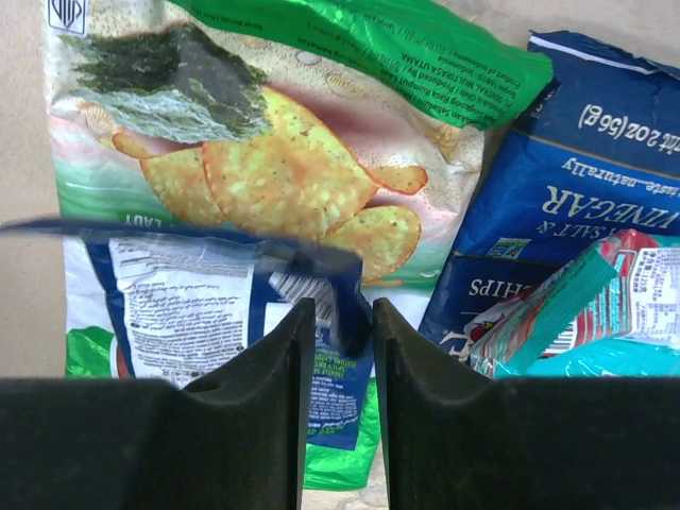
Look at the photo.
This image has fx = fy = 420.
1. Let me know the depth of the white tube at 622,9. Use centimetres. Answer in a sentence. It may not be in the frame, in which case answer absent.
absent
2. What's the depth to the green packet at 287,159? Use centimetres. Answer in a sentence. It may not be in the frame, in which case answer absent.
The green packet at 287,159 sits about 16.9cm away.
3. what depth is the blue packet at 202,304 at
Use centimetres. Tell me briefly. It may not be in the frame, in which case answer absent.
Roughly 18.7cm from the viewpoint.
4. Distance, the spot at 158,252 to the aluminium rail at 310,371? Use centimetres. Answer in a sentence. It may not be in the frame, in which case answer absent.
absent
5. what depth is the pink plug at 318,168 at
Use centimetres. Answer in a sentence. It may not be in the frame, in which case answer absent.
absent
